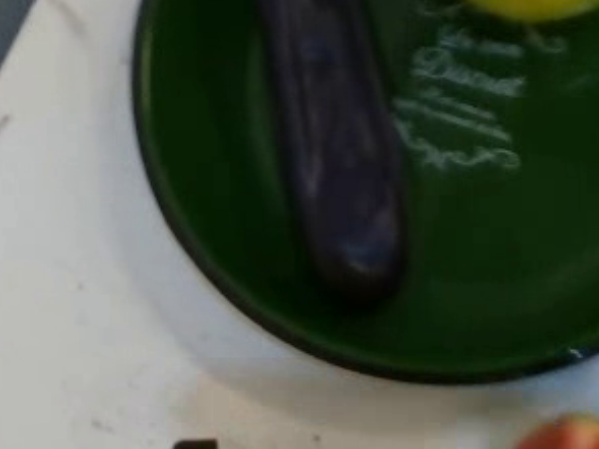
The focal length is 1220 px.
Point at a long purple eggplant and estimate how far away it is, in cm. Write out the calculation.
Location: (340, 153)
Edge pixels: (266, 43), (368, 23)
Span in pixels = √((368 - 266)² + (43 - 23)²) = 104 px
Physical span ≈ 3.5 cm
Depth = focal length × physical span / span in pixels = 1220 × 3.5 / 104 = 41.1 cm
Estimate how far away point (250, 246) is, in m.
0.432
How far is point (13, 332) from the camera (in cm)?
46.4
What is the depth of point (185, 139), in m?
0.440
